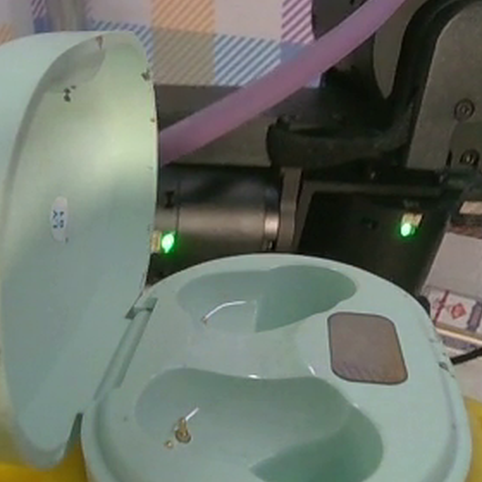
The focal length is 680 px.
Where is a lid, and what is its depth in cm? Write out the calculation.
Position in the image: (21, 264)
Edges: (0, 460), (46, 35)
Apparent size = √((46 − 0)² + (460 − 35)²) = 427 px
True size ≈ 3.9 cm
Depth = focal length × true size / apparent size = 680 × 3.9 / 427 = 6.2 cm
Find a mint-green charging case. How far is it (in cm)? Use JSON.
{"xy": [262, 407], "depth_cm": 6.8}
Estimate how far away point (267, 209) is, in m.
0.223
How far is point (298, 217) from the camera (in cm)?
22.8
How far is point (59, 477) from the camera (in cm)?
6.6
